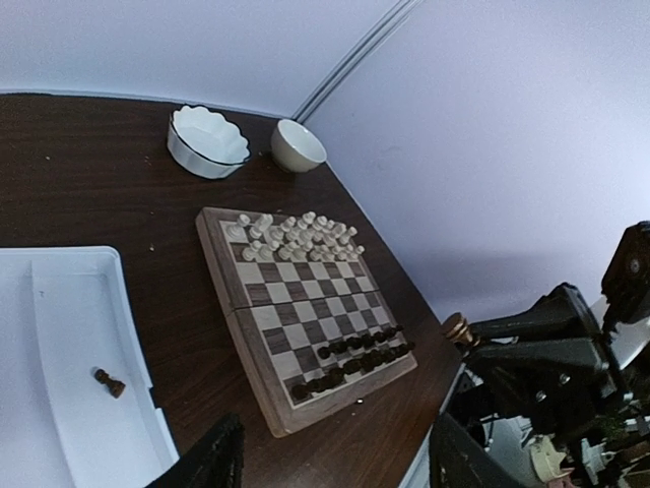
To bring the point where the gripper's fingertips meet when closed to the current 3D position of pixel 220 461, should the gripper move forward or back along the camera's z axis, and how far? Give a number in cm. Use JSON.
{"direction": "back", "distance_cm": 2.0}

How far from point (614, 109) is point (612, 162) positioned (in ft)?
0.365

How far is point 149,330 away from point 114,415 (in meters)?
0.094

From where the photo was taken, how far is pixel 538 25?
531mm

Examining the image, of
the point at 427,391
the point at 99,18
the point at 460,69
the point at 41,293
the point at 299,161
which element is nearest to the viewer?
the point at 41,293

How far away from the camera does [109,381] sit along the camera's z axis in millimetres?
230

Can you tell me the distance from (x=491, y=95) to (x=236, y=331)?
0.674 meters

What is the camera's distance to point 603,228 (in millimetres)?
553

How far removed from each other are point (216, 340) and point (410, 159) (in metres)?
0.598

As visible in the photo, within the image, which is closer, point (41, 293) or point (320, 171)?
point (41, 293)

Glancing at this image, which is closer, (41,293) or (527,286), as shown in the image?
(41,293)

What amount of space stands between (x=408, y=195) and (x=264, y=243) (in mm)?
438

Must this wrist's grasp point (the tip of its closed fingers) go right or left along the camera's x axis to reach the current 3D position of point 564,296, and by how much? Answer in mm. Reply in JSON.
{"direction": "right", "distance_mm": 154}

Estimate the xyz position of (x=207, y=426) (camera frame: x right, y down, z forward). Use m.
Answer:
(-0.119, 0.161, 0.279)

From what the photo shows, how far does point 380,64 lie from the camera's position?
2.438ft

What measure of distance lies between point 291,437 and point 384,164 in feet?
2.099

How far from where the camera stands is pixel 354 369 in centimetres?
38.2

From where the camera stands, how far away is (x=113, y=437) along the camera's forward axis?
0.211 m

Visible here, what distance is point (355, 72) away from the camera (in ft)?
2.559

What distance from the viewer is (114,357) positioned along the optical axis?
0.251 m

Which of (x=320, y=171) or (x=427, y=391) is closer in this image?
(x=427, y=391)

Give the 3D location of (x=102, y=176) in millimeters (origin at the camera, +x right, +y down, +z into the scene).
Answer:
(-283, -95, 345)

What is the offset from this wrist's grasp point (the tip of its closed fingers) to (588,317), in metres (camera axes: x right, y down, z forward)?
(0.170, -0.010, 0.091)

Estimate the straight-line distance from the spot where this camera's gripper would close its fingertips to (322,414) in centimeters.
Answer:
28.4

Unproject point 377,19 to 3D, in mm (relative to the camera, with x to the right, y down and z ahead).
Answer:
(103, -560, 683)

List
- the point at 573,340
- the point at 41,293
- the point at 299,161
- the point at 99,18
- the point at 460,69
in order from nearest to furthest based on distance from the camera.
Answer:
the point at 573,340 < the point at 41,293 < the point at 99,18 < the point at 299,161 < the point at 460,69

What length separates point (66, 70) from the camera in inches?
13.55
